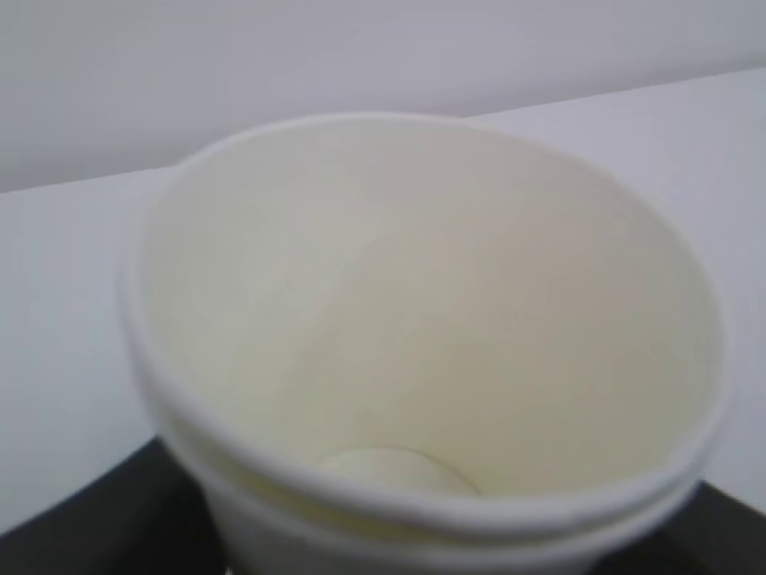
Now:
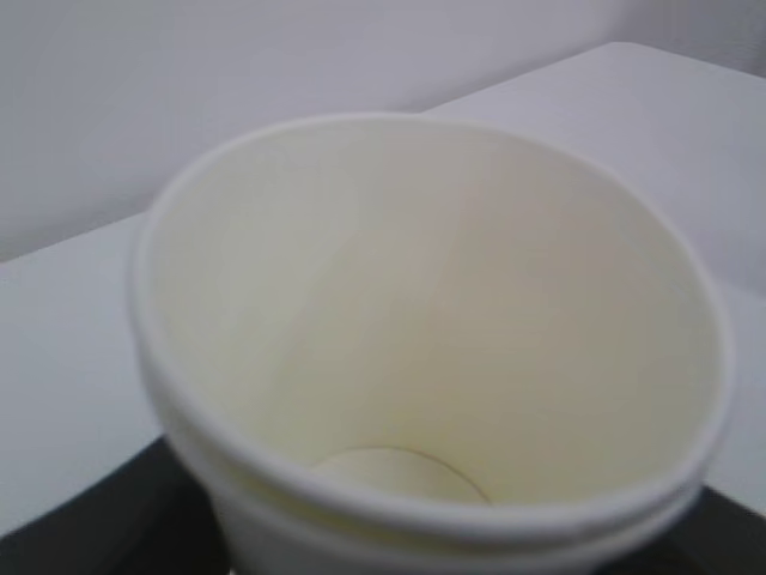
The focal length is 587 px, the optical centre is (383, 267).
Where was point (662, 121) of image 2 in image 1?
out of view
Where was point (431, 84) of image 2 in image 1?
[687, 45]
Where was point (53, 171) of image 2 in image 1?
[260, 61]
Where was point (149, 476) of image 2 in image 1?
on the gripper
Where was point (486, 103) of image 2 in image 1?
[752, 79]
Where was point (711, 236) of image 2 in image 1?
out of view
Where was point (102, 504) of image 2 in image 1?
on the gripper
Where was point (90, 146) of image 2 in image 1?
[303, 39]
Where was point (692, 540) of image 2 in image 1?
on the gripper
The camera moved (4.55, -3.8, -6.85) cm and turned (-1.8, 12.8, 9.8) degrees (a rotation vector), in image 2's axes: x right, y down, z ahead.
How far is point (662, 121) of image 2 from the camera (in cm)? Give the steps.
Match in image 1: out of view, so can't triangulate
Depth ≈ 55.1 cm
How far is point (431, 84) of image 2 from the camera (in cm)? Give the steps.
Match in image 1: (687, 45)
Lens distortion: small
Corrected for the turn = (687, 45) rotated by (1.8, -12.8, -9.8) degrees = (499, 7)
Disparity in y = 7 - 84 = -77 px
Pixels from centre = 7 - 267 = -260 px
Depth = (focal length · move down - pixels from centre · move ahead) / disparity = (587 · (-3.8) - (-260) · (-6.85)) / (-77) = (-2230.6 - 1781) / (-77) = -4011.6 / (-77) = 52.1 cm
